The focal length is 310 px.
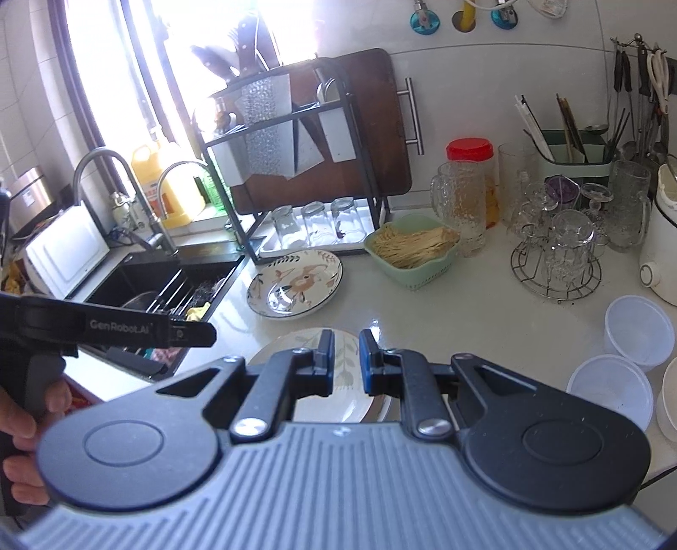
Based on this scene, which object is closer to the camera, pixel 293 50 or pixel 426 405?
pixel 426 405

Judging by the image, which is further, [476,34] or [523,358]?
[476,34]

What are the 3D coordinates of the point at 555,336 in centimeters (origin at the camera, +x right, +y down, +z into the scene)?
(29.5, 10.6, 34.2)

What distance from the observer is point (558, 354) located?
321mm

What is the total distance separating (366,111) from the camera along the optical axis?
1.776 feet

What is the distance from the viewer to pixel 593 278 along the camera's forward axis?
387 millimetres

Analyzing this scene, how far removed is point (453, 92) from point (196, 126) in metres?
0.50

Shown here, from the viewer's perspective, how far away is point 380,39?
48.5cm

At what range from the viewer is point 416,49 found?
0.48 meters

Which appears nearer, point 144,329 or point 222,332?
point 144,329

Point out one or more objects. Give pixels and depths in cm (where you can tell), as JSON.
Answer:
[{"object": "wire stand", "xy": [548, 287]}, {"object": "red-lidded jar", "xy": [471, 154], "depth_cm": 50.4}]

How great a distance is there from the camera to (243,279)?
25.68 inches

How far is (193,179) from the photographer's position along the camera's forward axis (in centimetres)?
93.2

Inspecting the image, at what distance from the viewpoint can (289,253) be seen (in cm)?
65.6

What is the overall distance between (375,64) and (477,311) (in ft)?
1.56

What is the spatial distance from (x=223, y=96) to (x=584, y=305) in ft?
2.31

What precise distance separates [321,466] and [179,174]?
1.02 meters

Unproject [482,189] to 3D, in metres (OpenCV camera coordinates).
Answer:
(0.254, -0.126, 0.501)
